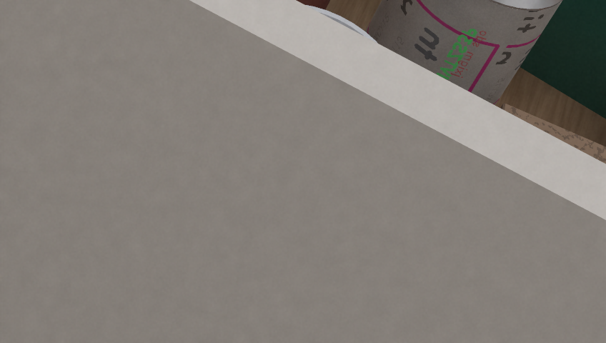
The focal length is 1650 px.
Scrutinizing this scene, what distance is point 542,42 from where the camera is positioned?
0.880 m

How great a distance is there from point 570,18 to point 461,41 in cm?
12.9

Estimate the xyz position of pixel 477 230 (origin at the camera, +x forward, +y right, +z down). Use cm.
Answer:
(41.7, 4.4, 1.5)

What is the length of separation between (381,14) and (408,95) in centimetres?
38.6

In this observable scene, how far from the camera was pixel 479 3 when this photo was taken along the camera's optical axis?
0.741 m

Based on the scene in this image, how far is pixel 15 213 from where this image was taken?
46.6 cm

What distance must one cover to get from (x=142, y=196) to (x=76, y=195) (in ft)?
0.067

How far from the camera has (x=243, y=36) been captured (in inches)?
15.83

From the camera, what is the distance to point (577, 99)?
35.09 inches

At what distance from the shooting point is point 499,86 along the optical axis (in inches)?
31.03

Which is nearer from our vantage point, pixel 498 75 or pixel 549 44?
pixel 498 75

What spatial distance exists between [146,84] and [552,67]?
498 mm

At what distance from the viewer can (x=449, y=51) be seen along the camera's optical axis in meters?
0.762

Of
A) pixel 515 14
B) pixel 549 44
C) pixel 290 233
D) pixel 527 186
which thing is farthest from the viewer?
pixel 549 44

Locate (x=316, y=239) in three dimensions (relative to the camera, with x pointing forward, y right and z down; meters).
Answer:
(0.436, 0.004, 0.018)

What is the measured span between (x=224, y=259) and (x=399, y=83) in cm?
7.7

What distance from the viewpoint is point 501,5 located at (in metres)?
0.740

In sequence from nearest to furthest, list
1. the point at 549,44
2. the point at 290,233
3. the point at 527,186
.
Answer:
1. the point at 527,186
2. the point at 290,233
3. the point at 549,44

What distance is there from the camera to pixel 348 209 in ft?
1.398

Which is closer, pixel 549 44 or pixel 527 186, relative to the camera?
pixel 527 186

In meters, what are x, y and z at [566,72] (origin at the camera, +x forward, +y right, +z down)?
(0.884, 0.141, -0.053)

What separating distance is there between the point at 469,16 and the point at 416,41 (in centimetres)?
3.2
